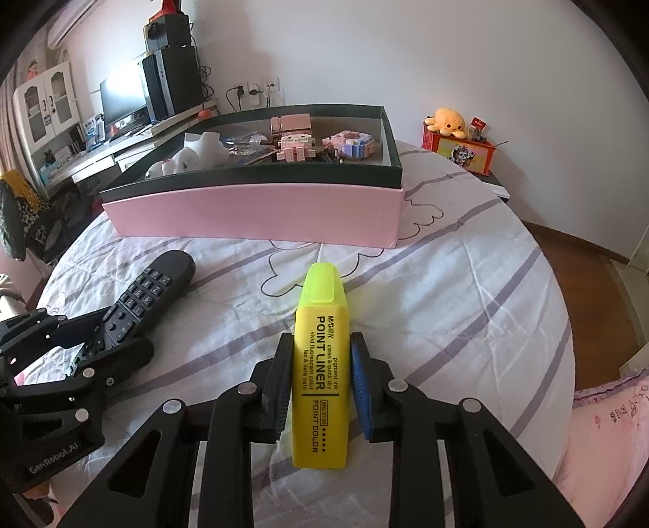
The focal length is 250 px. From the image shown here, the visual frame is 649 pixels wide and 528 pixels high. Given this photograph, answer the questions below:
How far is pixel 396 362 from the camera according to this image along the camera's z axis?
11.1cm

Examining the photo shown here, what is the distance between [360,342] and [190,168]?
0.748 ft

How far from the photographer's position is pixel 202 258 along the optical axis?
0.17 metres

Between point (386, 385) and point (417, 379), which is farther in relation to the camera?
point (417, 379)

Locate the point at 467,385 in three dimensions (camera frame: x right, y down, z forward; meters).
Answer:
(0.072, 0.052, 0.097)

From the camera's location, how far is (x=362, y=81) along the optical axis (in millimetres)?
901

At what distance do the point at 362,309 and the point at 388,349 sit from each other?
0.090 ft

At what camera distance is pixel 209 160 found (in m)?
0.25

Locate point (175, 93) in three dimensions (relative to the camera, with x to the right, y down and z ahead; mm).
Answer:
(-656, -846, 766)

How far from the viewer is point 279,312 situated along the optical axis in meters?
0.14

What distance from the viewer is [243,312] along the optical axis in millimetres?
139

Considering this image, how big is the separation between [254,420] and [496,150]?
4.989 ft

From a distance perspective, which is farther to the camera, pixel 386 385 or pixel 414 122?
pixel 414 122

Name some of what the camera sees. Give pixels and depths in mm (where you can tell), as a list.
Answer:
- remote (158, 280): 140 mm
- monitor (122, 98)
- yellow highlighter (321, 293): 121 mm
- pink pillow (609, 427)

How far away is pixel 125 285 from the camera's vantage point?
0.16m

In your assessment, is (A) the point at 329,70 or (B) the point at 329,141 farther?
(A) the point at 329,70

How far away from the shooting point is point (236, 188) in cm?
15.0

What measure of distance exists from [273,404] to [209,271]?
11.9cm
